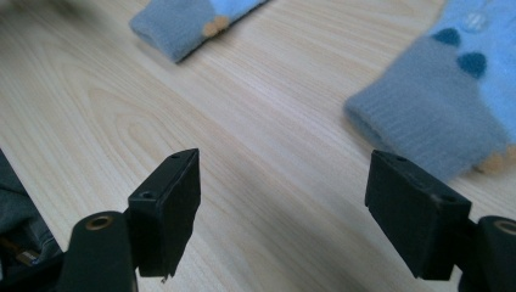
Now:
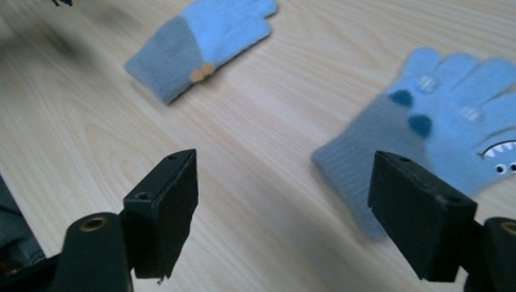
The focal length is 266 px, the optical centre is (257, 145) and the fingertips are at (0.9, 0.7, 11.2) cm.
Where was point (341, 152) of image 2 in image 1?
[381, 96]
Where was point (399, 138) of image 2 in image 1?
[447, 80]
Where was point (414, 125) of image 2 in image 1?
[465, 65]
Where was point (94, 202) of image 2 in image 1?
[99, 167]
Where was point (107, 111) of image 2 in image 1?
[111, 73]
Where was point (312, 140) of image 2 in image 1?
[341, 92]
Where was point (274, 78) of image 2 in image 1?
[295, 31]
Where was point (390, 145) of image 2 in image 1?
[435, 89]
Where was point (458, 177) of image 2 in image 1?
out of view
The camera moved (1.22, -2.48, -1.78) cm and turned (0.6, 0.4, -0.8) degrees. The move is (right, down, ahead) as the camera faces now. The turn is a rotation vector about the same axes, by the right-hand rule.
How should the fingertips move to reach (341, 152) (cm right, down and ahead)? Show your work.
Same point in image 1: (381, 96)
Lens distortion: small
With the camera's turn undone = (381, 96) rotated by (-0.6, -0.4, 0.8) degrees = (379, 101)
Disparity in y = 101 - 152 = -51 px
Pixels from centre = 101 - 145 = -44 px
Depth = (focal length * move down - pixels from centre * move ahead) / disparity = (266 * (-2.48) - (-44) * (-1.78)) / (-51) = (-659.68 - 78.32) / (-51) = -738 / (-51) = 14.5 cm
Right of the camera = (x - centre x) * depth / focal length = (341 - 257) * 14.5 / 266 = 4.6 cm
Down from the camera = (y - centre y) * depth / focal length = (152 - 145) * 14.5 / 266 = 0.4 cm
From the fingertips = (right, down, depth) - fingertips = (4.6, 0.4, 14.5) - (0.9, 0.7, 11.2) = (3.7, -0.3, 3.3) cm
Is that point where the fingertips would close? no
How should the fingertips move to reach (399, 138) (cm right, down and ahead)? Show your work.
Same point in image 1: (447, 80)
Lens distortion: small
With the camera's turn undone = (447, 80) rotated by (-0.6, -0.4, 0.8) degrees = (445, 86)
Disparity in y = 86 - 138 = -52 px
Pixels from centre = 86 - 145 = -59 px
Depth = (focal length * move down - pixels from centre * move ahead) / disparity = (266 * (-2.48) - (-59) * (-1.78)) / (-52) = (-659.68 - 105.02) / (-52) = -764.7 / (-52) = 14.7 cm
Right of the camera = (x - centre x) * depth / focal length = (399 - 257) * 14.7 / 266 = 7.8 cm
Down from the camera = (y - centre y) * depth / focal length = (138 - 145) * 14.7 / 266 = -0.4 cm
From the fingertips = (right, down, depth) - fingertips = (7.8, -0.4, 14.7) - (0.9, 0.7, 11.2) = (6.9, -1.1, 3.5) cm
Is that point where the fingertips would close? no
